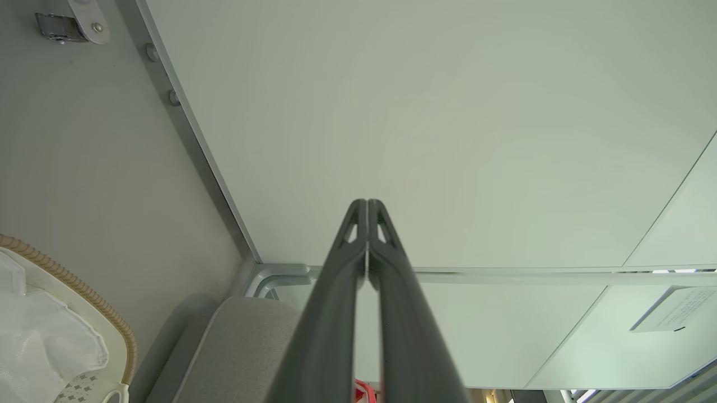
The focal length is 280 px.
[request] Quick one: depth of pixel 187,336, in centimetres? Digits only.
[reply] 63.7
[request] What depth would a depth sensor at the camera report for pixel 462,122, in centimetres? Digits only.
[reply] 55.2
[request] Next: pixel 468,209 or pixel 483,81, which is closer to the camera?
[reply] pixel 483,81
